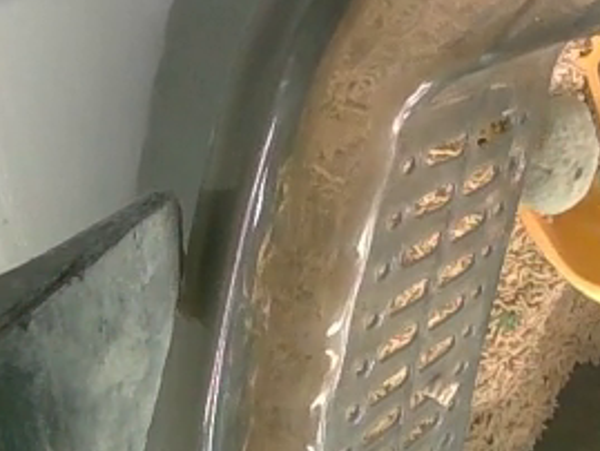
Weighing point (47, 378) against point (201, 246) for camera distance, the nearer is point (47, 378).
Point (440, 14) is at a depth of 4.9 inches.
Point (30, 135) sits 7.1 inches from the camera.
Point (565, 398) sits 14.7 inches from the camera.
